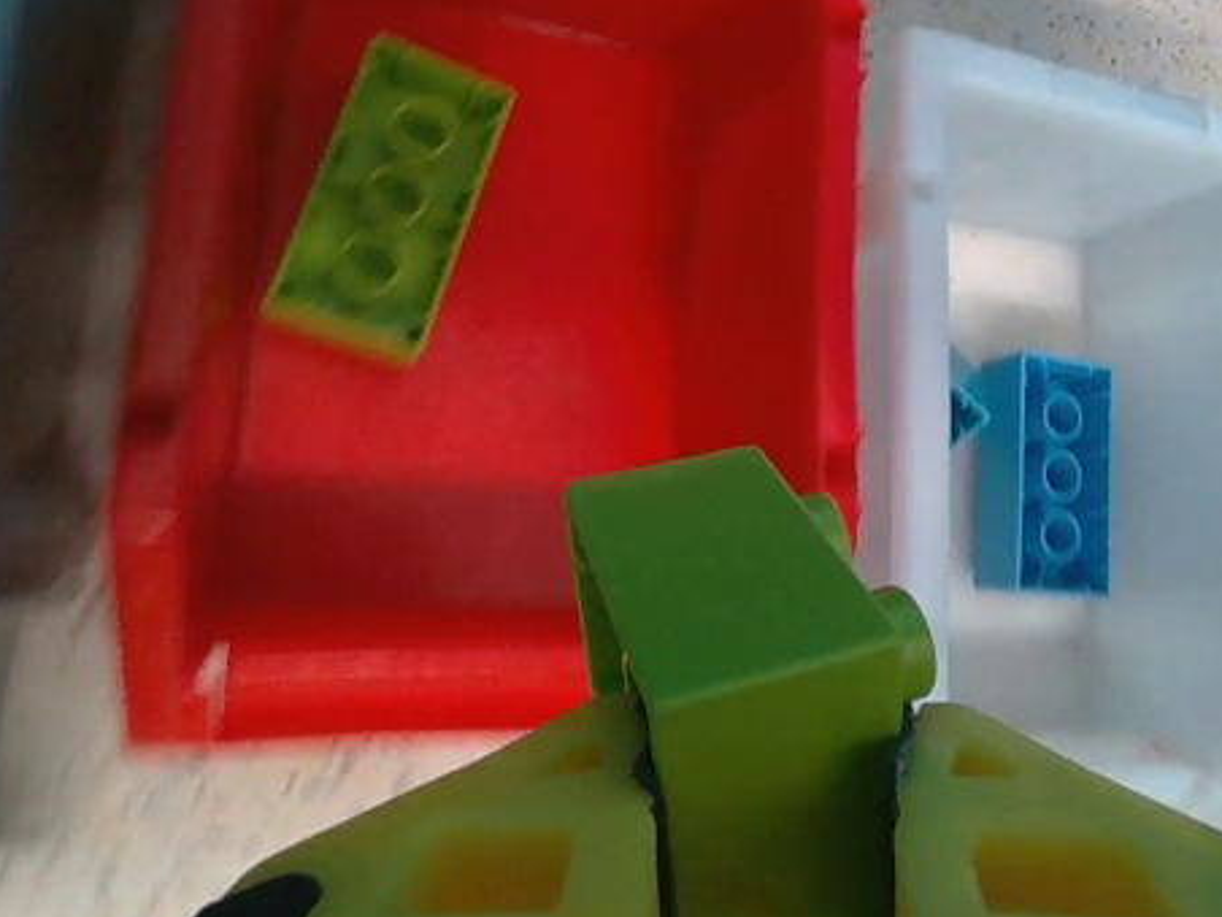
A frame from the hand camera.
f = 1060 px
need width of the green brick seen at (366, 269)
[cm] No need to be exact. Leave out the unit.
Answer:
3
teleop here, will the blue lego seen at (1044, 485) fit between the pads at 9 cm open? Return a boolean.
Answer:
true
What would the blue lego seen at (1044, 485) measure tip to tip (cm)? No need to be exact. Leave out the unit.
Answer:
6
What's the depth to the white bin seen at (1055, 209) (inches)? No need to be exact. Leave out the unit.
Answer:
11
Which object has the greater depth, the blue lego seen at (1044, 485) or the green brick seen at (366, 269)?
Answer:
blue lego
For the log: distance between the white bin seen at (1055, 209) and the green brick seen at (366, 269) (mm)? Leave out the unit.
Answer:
179
